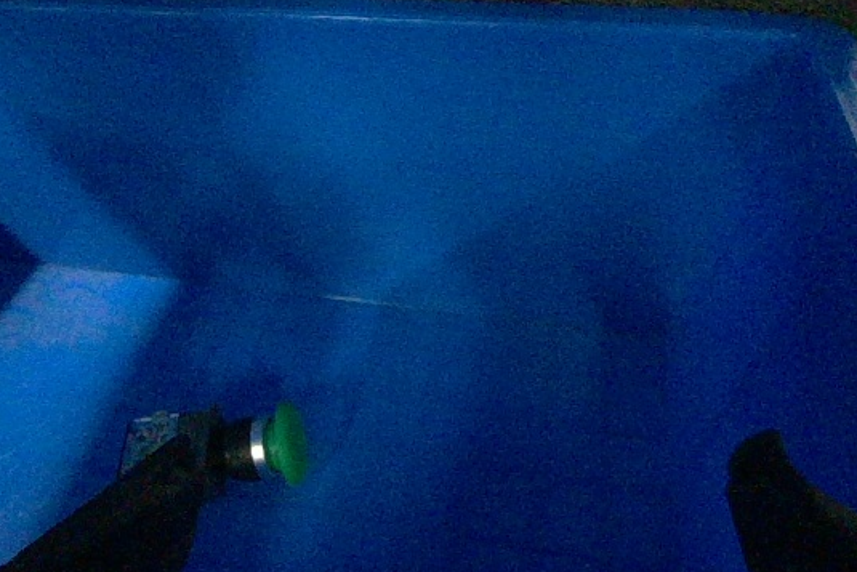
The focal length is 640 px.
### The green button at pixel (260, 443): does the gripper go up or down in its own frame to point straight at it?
Down

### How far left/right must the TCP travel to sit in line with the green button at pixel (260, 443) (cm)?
Left: 7.3 cm

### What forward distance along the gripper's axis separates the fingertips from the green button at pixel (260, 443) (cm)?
~13.4 cm

